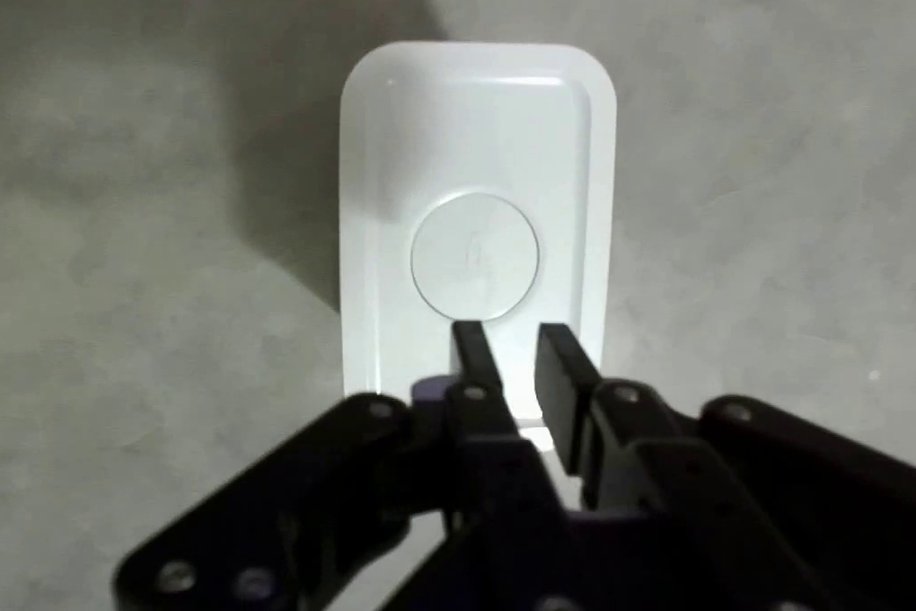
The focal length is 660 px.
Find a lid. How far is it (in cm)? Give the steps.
Location: (488, 137)
Edges: (339, 241), (610, 250)
Size in pixels = √((610 - 339)² + (250 - 241)²) = 271 px
True size ≈ 10.7 cm
Depth = focal length × true size / size in pixels = 660 × 10.7 / 271 = 26.1 cm
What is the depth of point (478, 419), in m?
0.118
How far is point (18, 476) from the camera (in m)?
0.427
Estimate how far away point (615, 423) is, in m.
0.120
